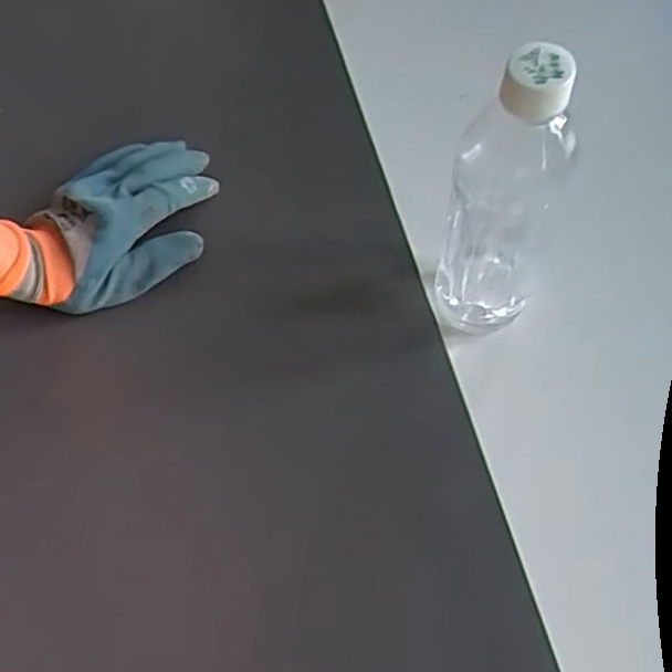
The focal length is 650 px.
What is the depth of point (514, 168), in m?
0.349
